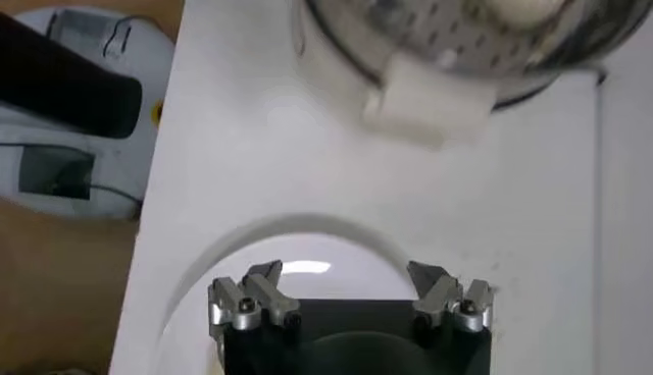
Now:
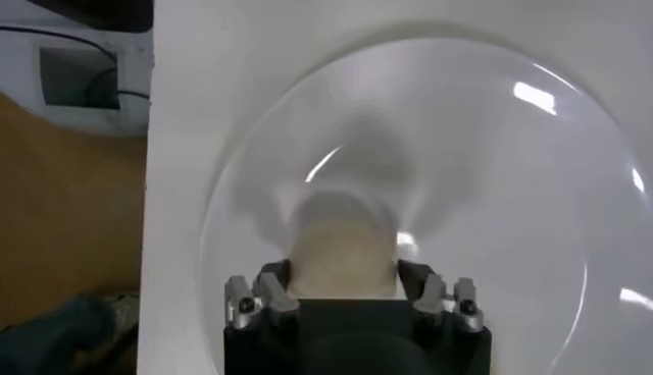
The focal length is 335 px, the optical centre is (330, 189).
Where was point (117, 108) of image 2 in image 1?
[87, 199]
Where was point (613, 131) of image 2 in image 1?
[410, 286]
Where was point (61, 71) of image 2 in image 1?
[40, 164]
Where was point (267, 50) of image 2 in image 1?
[212, 225]
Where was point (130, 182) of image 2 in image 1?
[83, 258]
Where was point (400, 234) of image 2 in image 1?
hidden
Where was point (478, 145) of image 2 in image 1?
[335, 289]
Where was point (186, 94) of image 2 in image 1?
[157, 249]
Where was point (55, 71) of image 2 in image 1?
[35, 164]
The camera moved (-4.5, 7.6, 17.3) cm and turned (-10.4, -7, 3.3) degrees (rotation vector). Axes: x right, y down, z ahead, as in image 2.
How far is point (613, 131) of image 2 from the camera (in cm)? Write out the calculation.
In image 1: (410, 286)
Lens distortion: small
Corrected for the turn = (410, 286) rotated by (10.4, 7, -3.3) degrees = (455, 219)
Parallax in x = 455 - 613 = -158 px
Pixels from centre = 455 - 330 = 125 px
Depth = (focal length * move right - pixels from centre * move ahead) / parallax = (335 * (-4.5) - 125 * 17.3) / (-158) = (-1507.5 - 2162.5) / (-158) = -3670 / (-158) = 23.2 cm
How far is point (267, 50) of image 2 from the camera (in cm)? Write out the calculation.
In image 1: (212, 225)
Lens distortion: small
Corrected for the turn = (212, 225) rotated by (10.4, 7, -3.3) degrees = (257, 169)
Parallax in y = 169 - 50 = 119 px
Pixels from centre = 169 - 189 = -20 px
Depth = (focal length * move down - pixels from centre * move ahead) / parallax = (335 * 7.6 - (-20) * 17.3) / 119 = (2546 - (-346)) / 119 = 2892 / 119 = 24.3 cm
